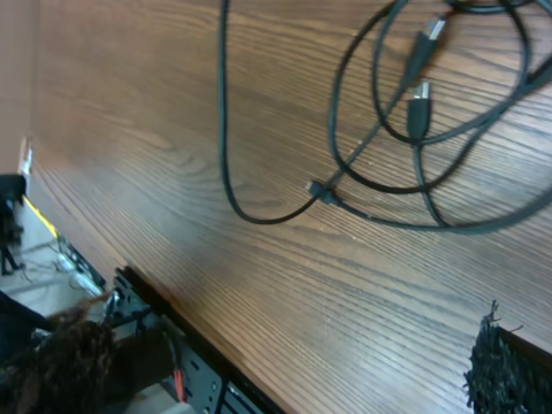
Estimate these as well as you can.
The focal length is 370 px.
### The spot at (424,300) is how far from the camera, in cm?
Roughly 28.2 cm from the viewpoint.

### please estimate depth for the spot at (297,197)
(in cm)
35.3 cm or so.

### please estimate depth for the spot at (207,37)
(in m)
The camera is 0.415 m from the spot at (207,37).

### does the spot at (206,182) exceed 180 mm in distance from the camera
Yes

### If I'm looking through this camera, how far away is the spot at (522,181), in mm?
Approximately 233 mm.

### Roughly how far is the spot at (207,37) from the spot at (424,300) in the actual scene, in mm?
Looks like 349 mm.

